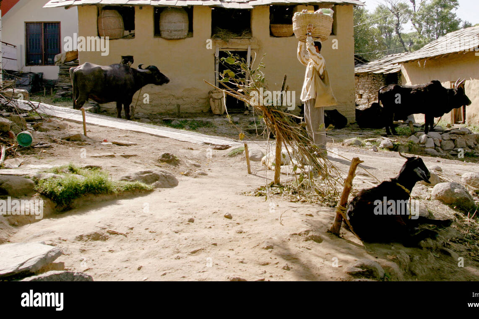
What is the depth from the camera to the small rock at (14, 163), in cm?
475.0
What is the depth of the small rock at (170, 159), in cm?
591.4
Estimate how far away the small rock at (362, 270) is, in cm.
281.6
